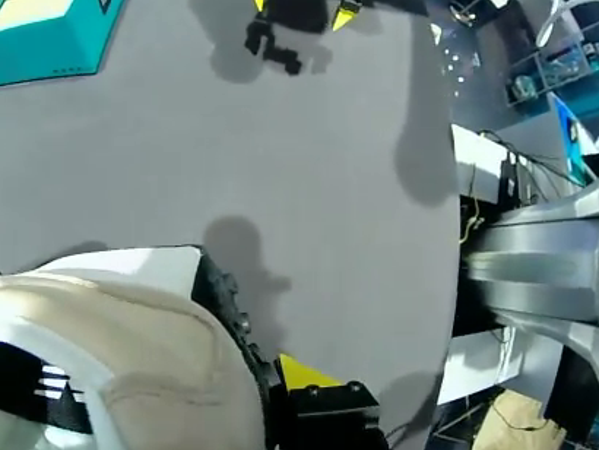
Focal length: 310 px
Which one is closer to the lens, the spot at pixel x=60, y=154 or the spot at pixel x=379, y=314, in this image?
The spot at pixel x=60, y=154
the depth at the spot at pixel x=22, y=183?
29.1 centimetres
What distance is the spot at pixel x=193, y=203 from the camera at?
36.9 centimetres
